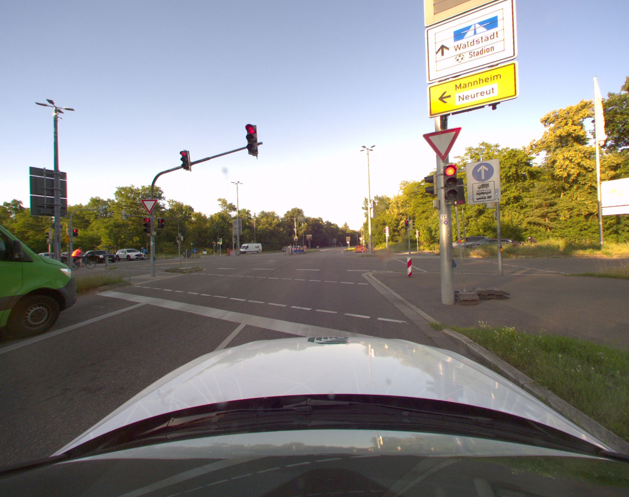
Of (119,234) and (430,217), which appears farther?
(119,234)

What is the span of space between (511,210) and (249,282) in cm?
4609

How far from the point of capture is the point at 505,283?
7738 millimetres

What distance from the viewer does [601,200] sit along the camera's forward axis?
15253mm

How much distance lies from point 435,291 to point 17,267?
8.84 metres

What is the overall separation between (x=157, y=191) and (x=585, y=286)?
85.7 metres

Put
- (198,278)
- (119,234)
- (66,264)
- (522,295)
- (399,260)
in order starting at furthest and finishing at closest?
(119,234) → (399,260) → (198,278) → (522,295) → (66,264)

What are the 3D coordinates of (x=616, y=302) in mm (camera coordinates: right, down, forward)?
(6234, 1101, 4951)

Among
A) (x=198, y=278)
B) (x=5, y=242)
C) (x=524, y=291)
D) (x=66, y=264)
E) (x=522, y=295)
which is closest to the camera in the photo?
(x=5, y=242)

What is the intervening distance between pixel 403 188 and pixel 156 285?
67.3 metres

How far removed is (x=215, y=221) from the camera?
76565mm

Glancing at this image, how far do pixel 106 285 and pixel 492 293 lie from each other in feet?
41.6

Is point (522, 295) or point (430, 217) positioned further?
point (430, 217)

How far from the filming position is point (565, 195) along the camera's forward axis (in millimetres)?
33561

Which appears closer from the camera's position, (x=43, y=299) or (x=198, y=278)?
(x=43, y=299)

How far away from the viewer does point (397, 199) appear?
63.4 m

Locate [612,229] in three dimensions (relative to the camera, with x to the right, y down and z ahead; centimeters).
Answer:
(3525, -221, 2813)

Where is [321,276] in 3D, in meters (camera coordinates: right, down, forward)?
(0.31, 1.23, 11.14)

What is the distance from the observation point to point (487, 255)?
1682cm

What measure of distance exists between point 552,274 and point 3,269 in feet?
49.6

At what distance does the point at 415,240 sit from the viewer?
4785 cm

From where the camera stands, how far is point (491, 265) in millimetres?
12668

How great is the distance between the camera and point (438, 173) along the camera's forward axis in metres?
5.82
